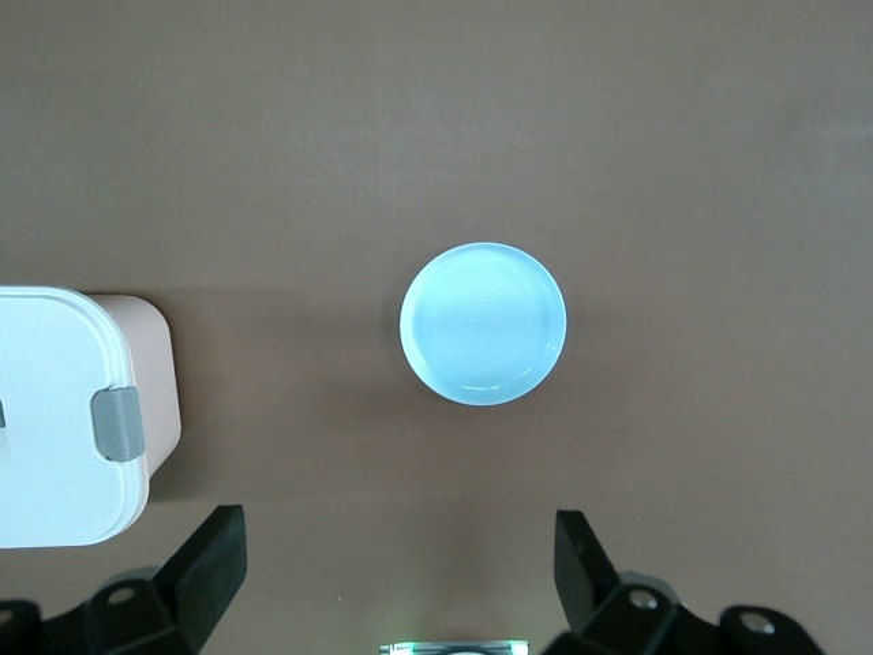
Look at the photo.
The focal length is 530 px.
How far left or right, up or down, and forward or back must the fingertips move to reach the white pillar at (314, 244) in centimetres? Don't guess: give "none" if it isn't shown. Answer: none
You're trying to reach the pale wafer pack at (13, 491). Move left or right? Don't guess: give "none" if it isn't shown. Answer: none
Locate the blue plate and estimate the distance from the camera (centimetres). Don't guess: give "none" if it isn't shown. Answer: (484, 324), 59.7 centimetres
